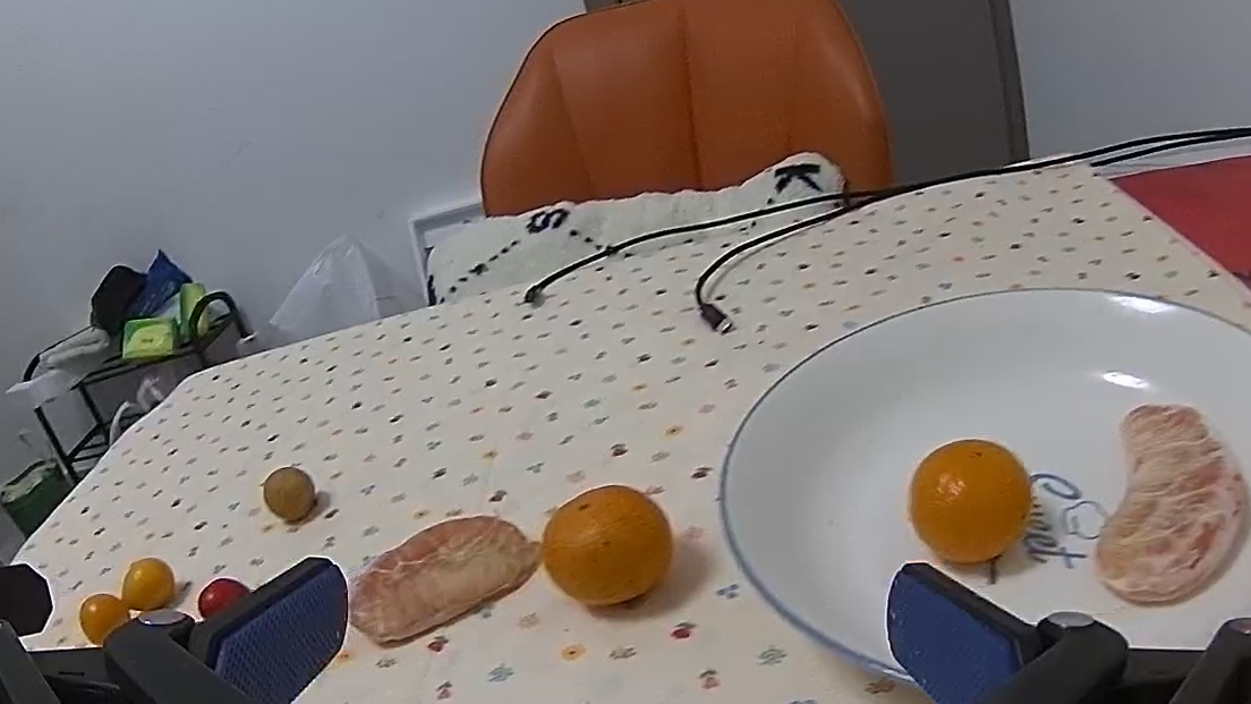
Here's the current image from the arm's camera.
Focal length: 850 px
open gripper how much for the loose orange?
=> About 4.5 cm.
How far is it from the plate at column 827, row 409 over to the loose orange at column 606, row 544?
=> About 9.9 cm.
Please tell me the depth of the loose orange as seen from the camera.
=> About 26.8 cm.
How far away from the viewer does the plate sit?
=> About 30.6 cm.
